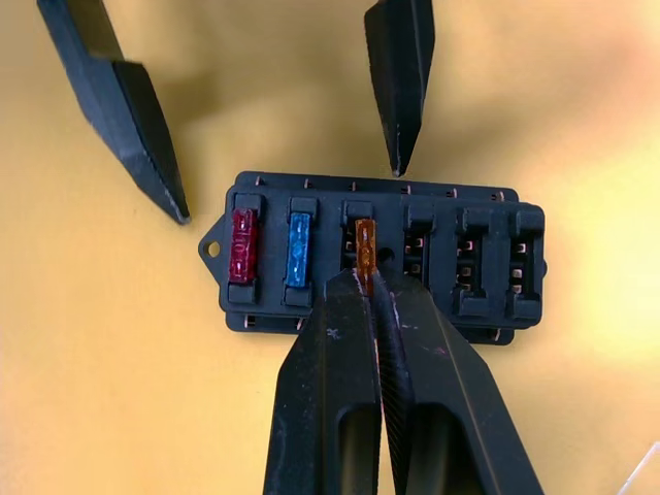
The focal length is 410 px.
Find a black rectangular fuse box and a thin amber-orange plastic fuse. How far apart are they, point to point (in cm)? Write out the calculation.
Black rectangular fuse box: pixel (466, 239), depth ≈ 12.3 cm
Thin amber-orange plastic fuse: pixel (365, 227), depth ≈ 10.9 cm
Offset across the image ≈ 3.2 cm
Depth offset = 12.3 - 10.9 = 1.4 cm
Total distance = sqrt(offset across the image^2 + depth offset^2) = sqrt(3.2^2 + 1.4^2) = 3.5 cm
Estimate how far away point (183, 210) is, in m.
0.131
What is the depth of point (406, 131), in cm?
12.2
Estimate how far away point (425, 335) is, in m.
0.067
